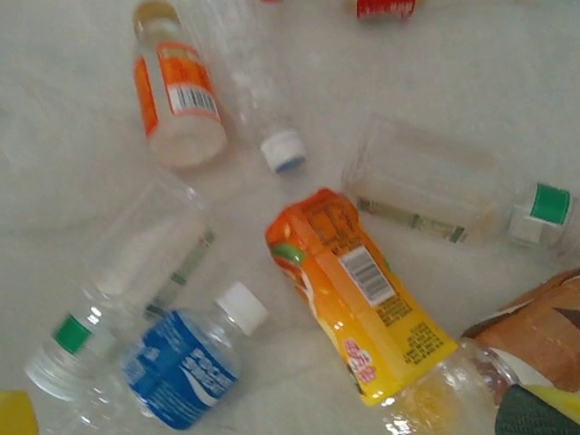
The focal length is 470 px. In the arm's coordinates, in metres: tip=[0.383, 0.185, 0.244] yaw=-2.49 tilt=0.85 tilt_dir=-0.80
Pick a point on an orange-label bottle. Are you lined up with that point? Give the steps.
Orange-label bottle: at (387, 339)
Spot straight below the gripper: (314, 422)
Offset right in the image ≈ 0.044 m
Offset up in the image ≈ 0.042 m
Image right, in the arm's axes = (cos(yaw), sin(yaw)) = (cos(-2.49), sin(-2.49)) = (-0.795, -0.606)
Image up, in the arm's axes = (-sin(yaw), cos(yaw)) = (0.606, -0.795)
Move = offset right · image right + offset up · image up = 0.044 · (-0.795, -0.606) + 0.042 · (0.606, -0.795) = (-0.010, -0.060) m
Target = tip + move = (0.383, 0.185) + (-0.010, -0.060) = (0.373, 0.125) m
Distance to move = √((-0.010)² + (-0.060)²) = 0.061 m
Lined up (within 0.02 m)? 0.061 ≥ 0.02, so no
